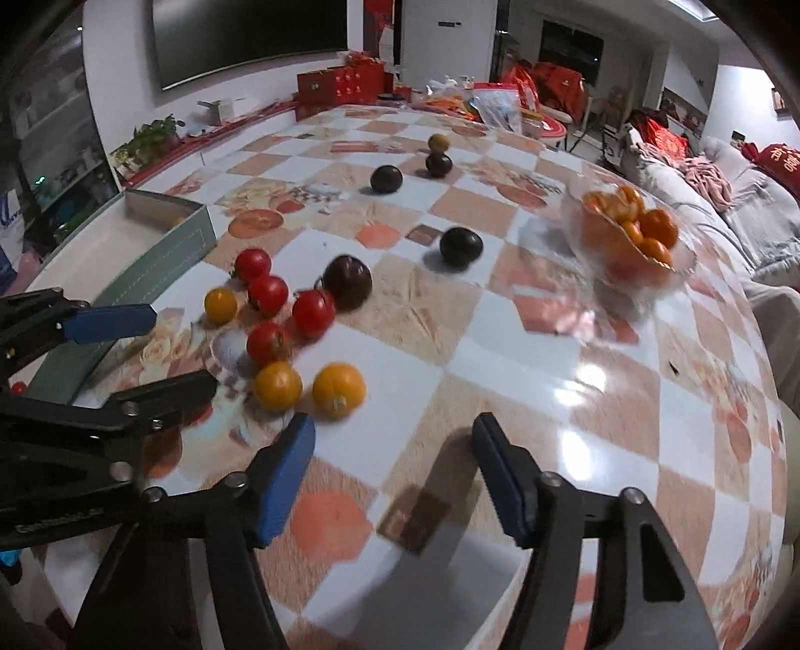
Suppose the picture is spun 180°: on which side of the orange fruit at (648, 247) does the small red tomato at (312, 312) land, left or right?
right

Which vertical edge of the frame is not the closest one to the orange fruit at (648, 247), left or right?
left

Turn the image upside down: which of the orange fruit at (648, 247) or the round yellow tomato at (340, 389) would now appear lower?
the orange fruit

